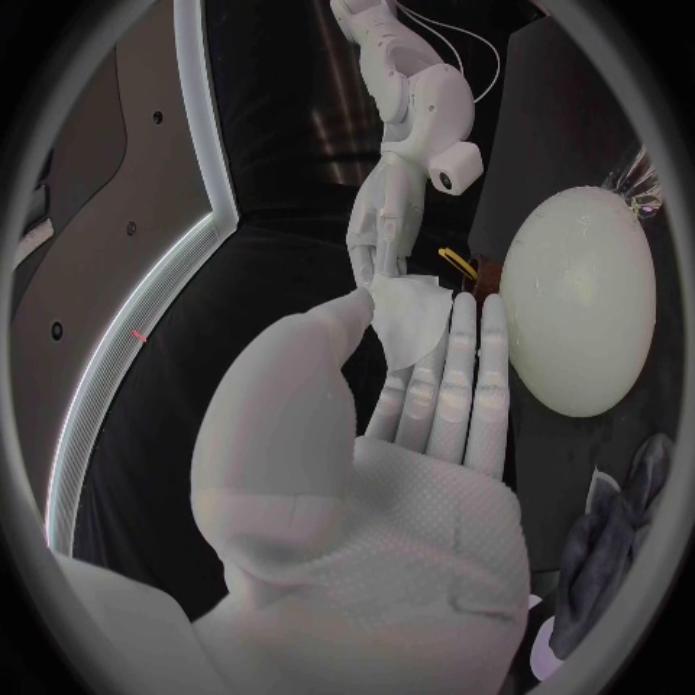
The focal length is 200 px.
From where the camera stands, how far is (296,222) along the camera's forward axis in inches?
48.24

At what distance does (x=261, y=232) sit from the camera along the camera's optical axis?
1230 mm

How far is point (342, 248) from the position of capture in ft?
3.496

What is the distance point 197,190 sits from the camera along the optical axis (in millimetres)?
907

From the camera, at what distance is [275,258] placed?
3.443 feet

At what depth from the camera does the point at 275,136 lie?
900mm

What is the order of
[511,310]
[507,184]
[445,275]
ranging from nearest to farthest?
[511,310] < [507,184] < [445,275]

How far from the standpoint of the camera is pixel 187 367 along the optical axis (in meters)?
0.713

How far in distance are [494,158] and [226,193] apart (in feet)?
5.215

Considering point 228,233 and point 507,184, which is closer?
point 507,184

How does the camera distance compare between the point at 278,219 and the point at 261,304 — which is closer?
the point at 261,304

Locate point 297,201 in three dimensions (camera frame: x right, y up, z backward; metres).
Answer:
(-0.357, 0.802, -1.176)

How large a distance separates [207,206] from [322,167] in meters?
0.818

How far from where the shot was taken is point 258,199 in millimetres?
1199

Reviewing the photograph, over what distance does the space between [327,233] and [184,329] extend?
930mm

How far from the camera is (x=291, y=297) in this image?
34.95 inches

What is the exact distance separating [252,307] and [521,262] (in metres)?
0.967

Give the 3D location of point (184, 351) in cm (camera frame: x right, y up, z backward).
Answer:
(-79.8, -0.9, -75.4)

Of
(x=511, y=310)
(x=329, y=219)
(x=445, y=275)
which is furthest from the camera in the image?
(x=329, y=219)

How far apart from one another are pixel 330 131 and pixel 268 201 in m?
0.616

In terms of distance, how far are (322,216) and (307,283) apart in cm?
53.5

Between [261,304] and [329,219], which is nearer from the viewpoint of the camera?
[261,304]

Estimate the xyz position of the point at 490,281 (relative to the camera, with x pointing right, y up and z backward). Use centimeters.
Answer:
(25.6, 9.8, -29.9)
